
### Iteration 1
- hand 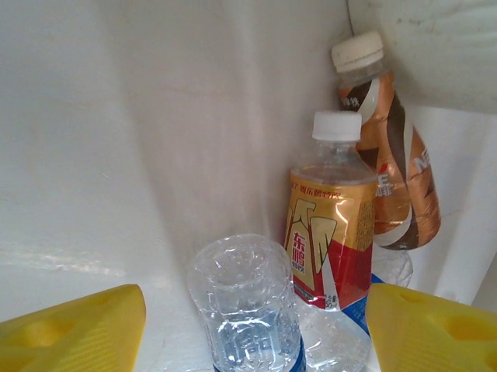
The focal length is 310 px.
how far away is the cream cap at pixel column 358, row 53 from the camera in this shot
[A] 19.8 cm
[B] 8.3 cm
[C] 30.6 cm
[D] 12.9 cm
[A]
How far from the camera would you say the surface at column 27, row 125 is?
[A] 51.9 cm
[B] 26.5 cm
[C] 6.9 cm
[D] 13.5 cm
[D]
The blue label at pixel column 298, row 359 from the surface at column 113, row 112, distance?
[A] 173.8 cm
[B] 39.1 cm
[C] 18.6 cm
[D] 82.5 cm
[C]
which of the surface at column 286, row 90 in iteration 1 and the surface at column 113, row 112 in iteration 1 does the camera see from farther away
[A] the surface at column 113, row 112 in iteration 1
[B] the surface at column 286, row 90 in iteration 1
[B]
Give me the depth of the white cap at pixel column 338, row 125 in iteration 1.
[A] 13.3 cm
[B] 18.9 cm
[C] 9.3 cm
[B]

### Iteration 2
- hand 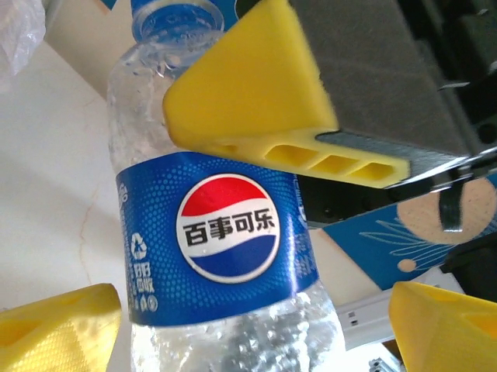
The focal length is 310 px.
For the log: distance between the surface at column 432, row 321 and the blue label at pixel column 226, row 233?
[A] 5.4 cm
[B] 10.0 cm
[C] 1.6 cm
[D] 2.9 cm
[A]
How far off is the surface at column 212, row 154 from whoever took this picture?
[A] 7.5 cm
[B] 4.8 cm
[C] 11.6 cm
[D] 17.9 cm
[A]
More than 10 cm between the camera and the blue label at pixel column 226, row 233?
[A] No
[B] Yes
[A]
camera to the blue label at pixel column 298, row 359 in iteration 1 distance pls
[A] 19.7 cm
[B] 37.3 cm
[A]
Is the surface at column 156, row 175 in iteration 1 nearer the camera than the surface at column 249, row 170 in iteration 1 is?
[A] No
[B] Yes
[B]
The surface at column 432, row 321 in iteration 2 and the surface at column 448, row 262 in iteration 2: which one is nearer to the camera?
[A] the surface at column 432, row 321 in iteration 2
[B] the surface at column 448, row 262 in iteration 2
[A]
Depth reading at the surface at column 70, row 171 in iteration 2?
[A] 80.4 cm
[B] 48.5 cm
[B]
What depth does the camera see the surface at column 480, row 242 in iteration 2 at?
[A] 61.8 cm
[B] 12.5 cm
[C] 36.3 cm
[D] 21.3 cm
[C]
